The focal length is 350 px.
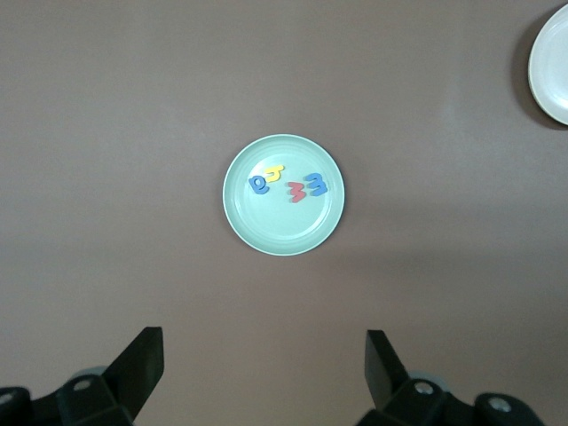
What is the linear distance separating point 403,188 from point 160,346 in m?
0.514

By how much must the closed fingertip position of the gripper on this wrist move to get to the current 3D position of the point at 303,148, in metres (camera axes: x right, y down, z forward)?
(0.038, -0.174, 0.400)

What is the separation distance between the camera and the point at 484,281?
0.601m

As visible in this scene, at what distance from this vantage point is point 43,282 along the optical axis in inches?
24.16

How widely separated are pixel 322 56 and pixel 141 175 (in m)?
0.363

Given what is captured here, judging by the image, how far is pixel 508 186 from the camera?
0.580m

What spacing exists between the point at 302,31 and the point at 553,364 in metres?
0.732

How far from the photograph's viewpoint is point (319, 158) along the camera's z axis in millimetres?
565

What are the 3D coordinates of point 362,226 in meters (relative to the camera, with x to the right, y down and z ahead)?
(0.130, 0.017, 0.592)

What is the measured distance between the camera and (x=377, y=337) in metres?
0.140

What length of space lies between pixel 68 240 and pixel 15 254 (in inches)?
4.00

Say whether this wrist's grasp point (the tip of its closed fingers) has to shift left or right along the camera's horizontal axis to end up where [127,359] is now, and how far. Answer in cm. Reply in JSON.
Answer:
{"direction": "left", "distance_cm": 4.6}

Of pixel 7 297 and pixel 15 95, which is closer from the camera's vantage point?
pixel 15 95

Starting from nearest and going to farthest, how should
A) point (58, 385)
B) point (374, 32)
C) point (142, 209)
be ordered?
1. point (374, 32)
2. point (142, 209)
3. point (58, 385)

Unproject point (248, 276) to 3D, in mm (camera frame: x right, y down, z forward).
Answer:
(-67, 105, 606)

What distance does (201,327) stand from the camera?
619mm

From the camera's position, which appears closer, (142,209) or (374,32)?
(374,32)

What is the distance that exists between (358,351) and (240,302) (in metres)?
0.231

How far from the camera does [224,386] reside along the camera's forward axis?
631mm

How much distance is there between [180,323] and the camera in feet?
2.029

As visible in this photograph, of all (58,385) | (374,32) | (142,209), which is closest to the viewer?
(374,32)

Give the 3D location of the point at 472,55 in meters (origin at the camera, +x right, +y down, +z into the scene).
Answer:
(0.302, -0.263, 0.555)

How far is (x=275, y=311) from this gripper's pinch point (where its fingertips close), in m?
0.461

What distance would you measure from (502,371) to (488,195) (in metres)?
0.324

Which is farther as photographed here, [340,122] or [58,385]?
[58,385]

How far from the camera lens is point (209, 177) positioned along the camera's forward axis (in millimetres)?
586

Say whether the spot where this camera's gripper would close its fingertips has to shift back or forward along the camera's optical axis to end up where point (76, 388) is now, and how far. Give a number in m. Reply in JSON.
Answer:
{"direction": "back", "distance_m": 0.062}
